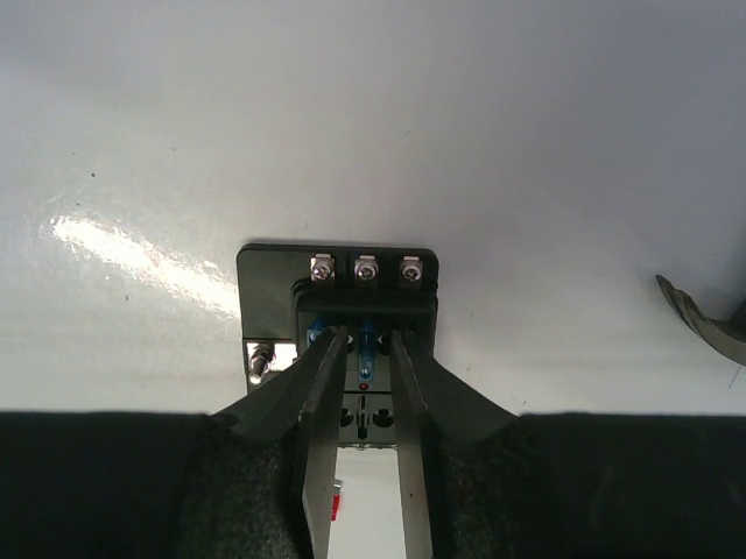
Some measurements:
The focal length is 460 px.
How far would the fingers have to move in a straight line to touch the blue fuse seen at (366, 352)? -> roughly 0.7 cm
